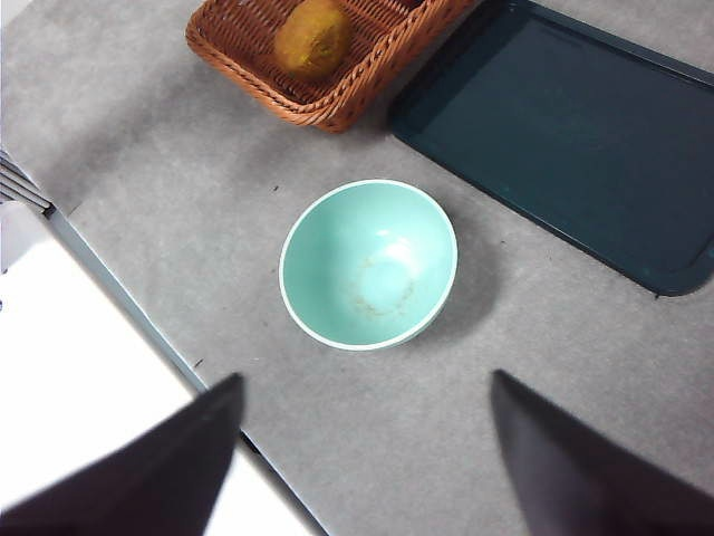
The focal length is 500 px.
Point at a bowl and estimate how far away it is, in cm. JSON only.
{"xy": [368, 259], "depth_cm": 38.4}
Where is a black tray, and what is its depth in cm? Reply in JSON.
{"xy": [573, 123], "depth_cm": 37.9}
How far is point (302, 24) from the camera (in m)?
0.417
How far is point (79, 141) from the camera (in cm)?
51.9
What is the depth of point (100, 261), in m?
0.455
